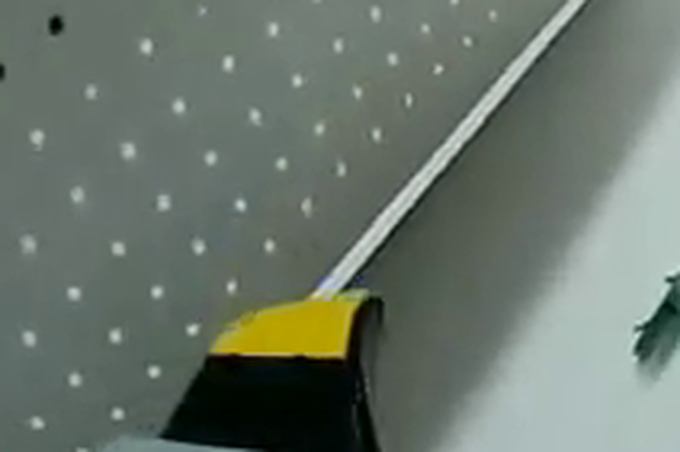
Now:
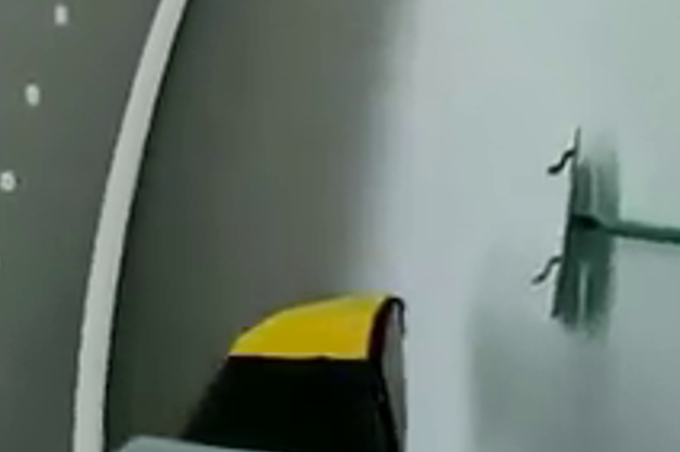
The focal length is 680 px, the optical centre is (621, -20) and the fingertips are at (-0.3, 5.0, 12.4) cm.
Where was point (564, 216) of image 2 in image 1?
[660, 302]
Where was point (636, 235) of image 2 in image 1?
out of view
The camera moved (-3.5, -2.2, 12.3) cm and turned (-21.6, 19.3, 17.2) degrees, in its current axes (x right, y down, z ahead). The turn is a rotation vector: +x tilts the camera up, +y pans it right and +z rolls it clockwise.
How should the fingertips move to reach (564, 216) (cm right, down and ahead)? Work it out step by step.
Same point in image 1: (660, 302)
Lens distortion: too large to triangulate
Depth by eye ≈ 13.6 cm
Right of the camera ≈ -1.2 cm
Down from the camera ≈ 4.9 cm
Offset = (right, down, depth) − fingertips = (-1.2, 4.9, 13.6) − (-0.3, 5.0, 12.4) = (-0.9, -0.1, 1.2) cm
Between the fingers? maybe
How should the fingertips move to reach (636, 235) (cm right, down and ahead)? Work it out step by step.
Same point in image 1: out of view, so can't triangulate
Depth by eye ≈ 14.8 cm
Right of the camera ≈ 0.3 cm
Down from the camera ≈ 5.8 cm
Offset = (right, down, depth) − fingertips = (0.3, 5.8, 14.8) − (-0.3, 5.0, 12.4) = (0.6, 0.8, 2.4) cm
Between the fingers? no
